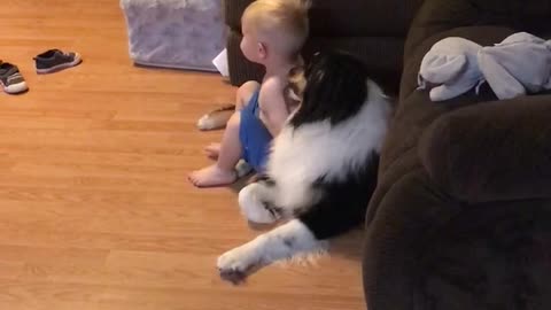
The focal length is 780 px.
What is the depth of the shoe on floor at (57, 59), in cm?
290.4
